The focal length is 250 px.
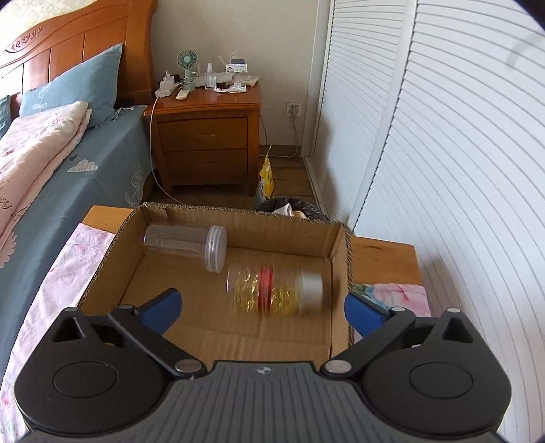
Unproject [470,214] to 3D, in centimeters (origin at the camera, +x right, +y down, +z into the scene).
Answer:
(32.2, -2.9, 29.8)

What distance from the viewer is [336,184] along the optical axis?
1.040 m

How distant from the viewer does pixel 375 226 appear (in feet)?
2.119

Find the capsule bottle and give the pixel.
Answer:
[276,290]

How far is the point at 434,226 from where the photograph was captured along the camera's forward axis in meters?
0.396

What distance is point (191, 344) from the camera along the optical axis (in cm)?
23.1

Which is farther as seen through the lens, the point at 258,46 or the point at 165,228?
the point at 258,46

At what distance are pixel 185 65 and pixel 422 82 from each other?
0.969 m

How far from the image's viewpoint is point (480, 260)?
277 millimetres

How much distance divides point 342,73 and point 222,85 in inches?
21.26

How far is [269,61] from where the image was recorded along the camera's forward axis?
107.6 cm

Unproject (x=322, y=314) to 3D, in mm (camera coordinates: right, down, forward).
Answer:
(63, 87, 260)

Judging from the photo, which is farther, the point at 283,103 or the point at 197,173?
the point at 283,103

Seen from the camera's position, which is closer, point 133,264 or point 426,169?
point 133,264

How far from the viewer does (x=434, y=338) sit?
0.060 meters

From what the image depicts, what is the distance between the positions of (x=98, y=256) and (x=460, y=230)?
0.568 metres

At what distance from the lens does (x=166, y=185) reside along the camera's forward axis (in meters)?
1.148

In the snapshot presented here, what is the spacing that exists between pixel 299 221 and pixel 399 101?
441 millimetres

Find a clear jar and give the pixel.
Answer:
(185, 242)

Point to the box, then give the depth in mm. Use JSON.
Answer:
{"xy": [336, 245], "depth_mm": 285}
